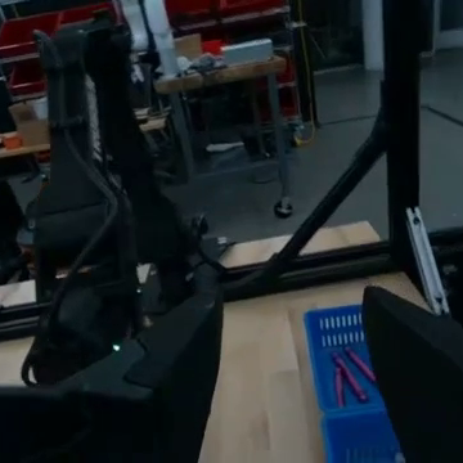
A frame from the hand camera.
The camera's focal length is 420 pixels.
How far sideways must you move the gripper to be aligned with the blue basket seen at <356, 431> (inches)? Right 3.2 inches.
from the fingertips, is the blue tray seen at <335, 329> under 40 inches away Yes.
In this wrist-cam shot, should you move up or down to point straight at the blue basket seen at <356, 431>? Down.
What's the camera's distance to the blue basket seen at <356, 431> (inches)? 15.2 inches.
